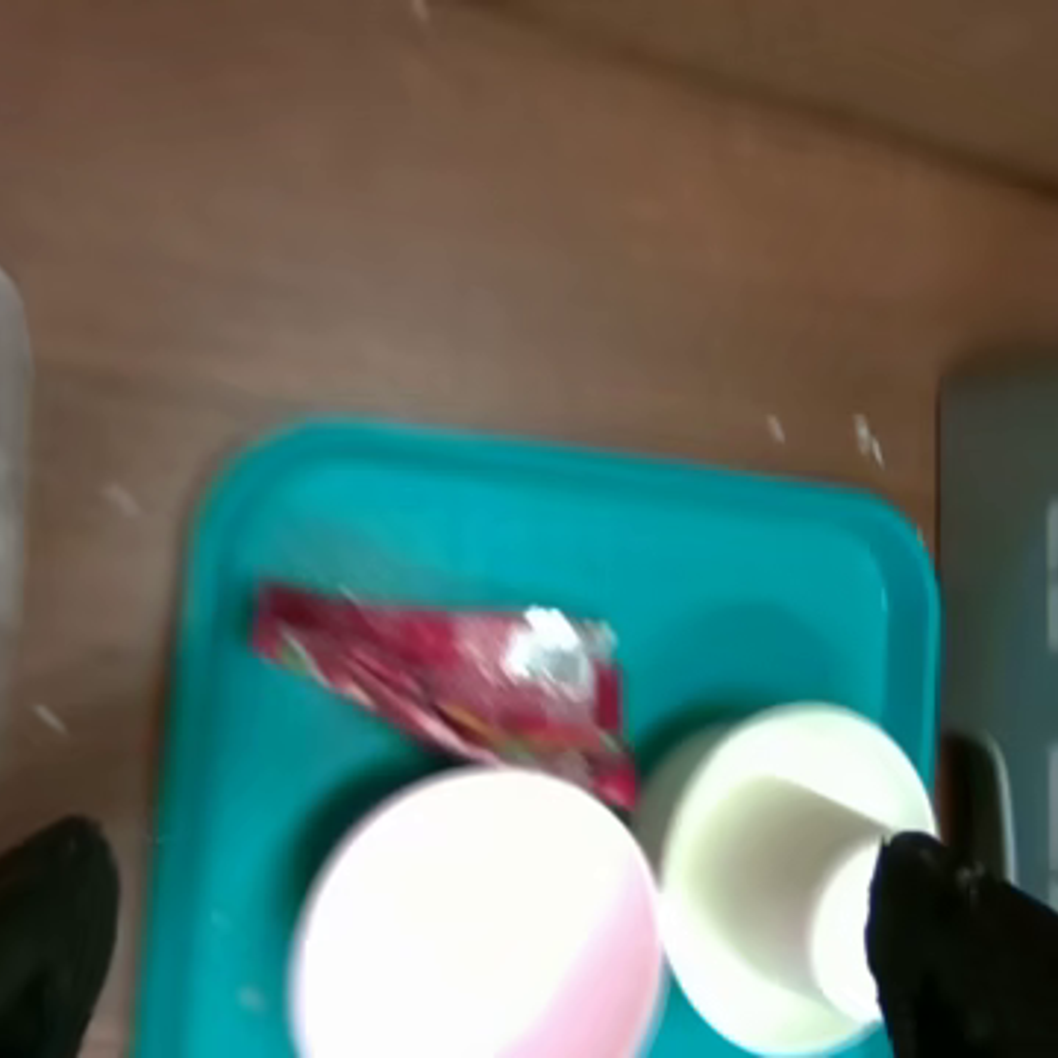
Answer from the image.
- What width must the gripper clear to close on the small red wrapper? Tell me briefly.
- 0.05 m
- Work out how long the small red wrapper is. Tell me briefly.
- 0.13 m.
